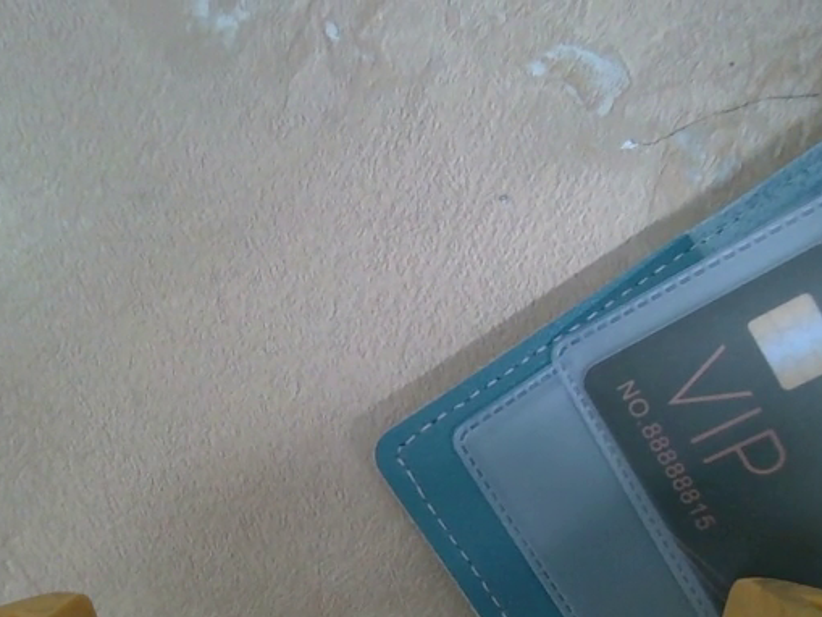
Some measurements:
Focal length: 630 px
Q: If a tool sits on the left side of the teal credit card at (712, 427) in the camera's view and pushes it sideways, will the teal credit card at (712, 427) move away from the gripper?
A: Yes
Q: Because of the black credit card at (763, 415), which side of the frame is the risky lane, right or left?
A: Right
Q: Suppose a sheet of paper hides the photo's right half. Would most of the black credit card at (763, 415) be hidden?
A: Yes
